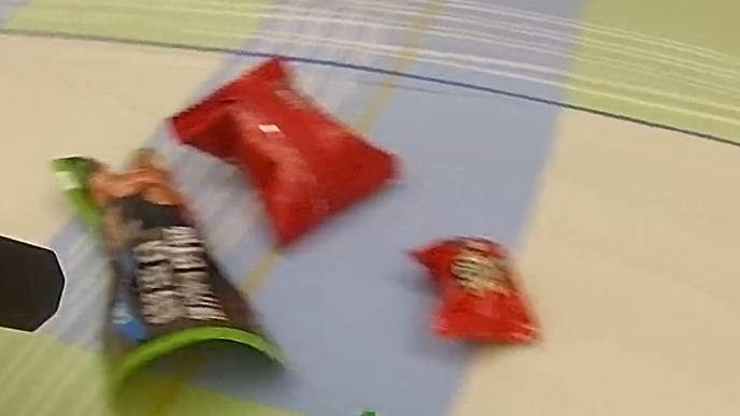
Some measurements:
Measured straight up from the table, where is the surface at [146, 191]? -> Approx. 23 mm
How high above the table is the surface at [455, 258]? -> Approx. 17 mm
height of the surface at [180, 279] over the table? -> Approx. 22 mm
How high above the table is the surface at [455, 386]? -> Approx. 0 mm
